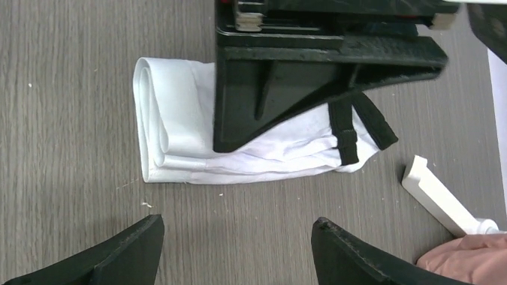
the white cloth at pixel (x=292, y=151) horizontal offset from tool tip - right by 45 millimetres
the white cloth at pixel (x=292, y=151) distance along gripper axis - 106 millimetres
